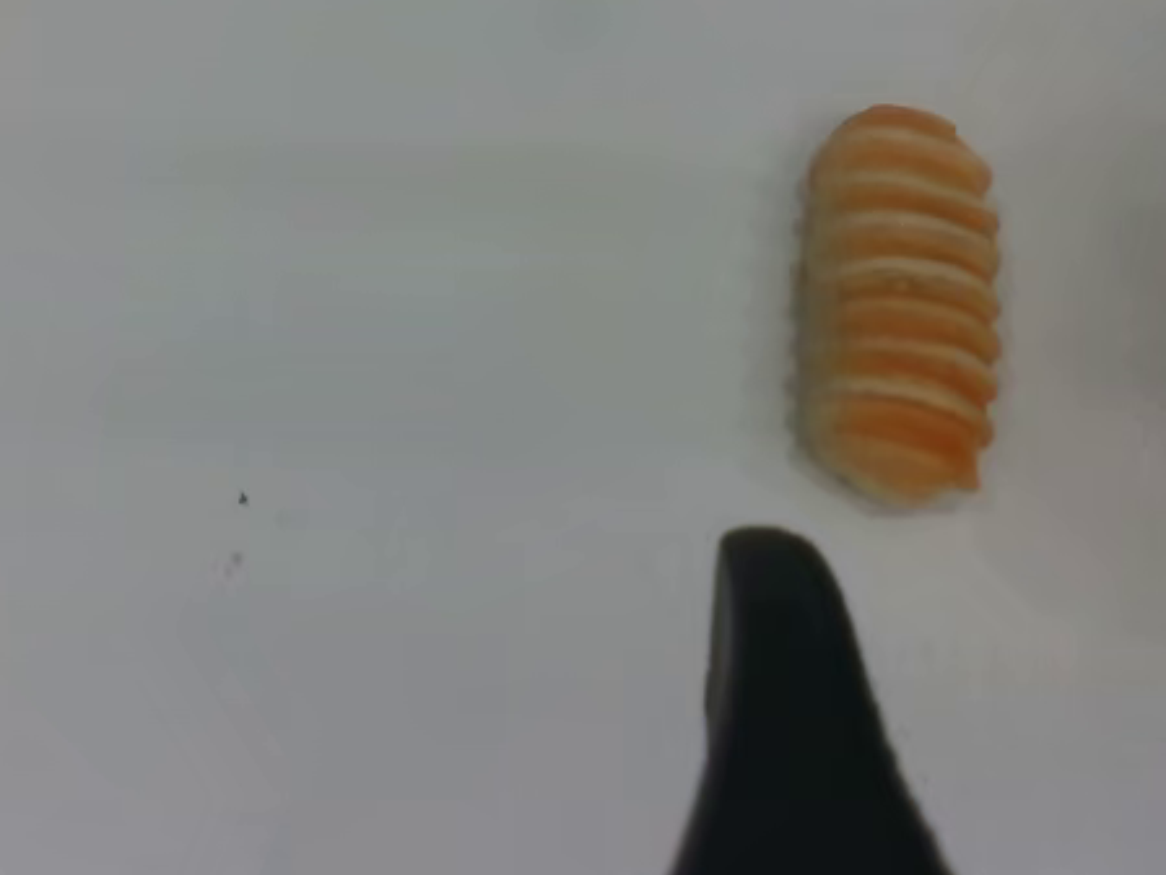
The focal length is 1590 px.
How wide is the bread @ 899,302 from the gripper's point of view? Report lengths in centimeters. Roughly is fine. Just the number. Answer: 7
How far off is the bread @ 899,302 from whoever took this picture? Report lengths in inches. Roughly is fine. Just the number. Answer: 20
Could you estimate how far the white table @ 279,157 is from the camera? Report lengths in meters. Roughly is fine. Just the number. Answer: 0.58
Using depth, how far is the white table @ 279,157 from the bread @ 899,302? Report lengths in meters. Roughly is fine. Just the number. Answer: 0.23
